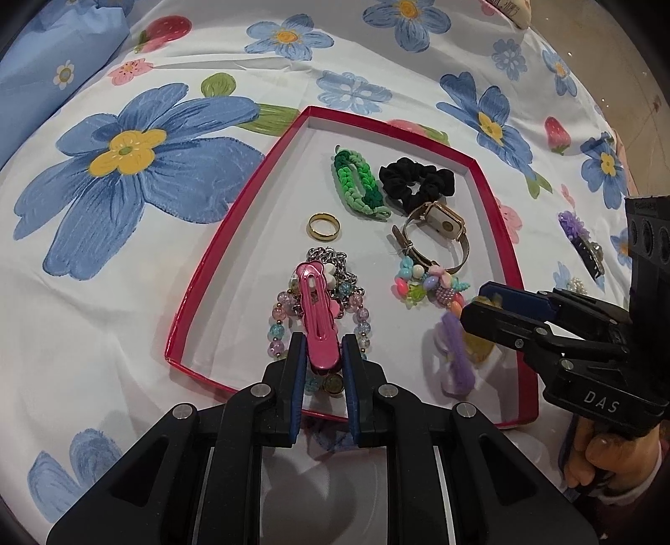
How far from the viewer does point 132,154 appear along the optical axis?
0.568 ft

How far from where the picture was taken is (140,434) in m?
0.086

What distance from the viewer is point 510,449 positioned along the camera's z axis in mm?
45

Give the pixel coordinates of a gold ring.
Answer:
[323, 227]

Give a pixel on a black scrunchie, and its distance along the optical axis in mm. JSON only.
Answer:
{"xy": [414, 180], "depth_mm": 219}

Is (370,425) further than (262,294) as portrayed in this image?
No

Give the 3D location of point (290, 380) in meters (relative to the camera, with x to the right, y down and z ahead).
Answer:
(-0.011, 0.037, 0.085)

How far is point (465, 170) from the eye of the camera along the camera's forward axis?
268mm

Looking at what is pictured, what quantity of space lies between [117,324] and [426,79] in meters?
0.563

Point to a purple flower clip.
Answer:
(579, 235)

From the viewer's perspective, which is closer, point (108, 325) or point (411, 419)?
point (411, 419)

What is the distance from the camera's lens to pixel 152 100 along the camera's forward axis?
21.1 cm

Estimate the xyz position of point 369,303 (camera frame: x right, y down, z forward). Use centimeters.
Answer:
(2.9, 1.7, 15.8)

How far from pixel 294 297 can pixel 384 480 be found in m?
0.112

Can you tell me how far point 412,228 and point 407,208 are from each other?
18 millimetres

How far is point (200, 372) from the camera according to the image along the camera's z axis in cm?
11.6

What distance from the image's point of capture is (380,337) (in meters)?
0.147

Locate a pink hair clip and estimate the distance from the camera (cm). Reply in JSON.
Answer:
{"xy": [317, 310], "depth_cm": 12.8}

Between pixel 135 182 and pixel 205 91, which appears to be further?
pixel 205 91

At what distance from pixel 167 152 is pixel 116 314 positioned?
153mm

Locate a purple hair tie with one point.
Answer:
(457, 356)

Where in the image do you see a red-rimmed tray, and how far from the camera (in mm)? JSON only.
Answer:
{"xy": [233, 217], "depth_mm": 150}

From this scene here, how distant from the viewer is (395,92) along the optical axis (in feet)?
1.046
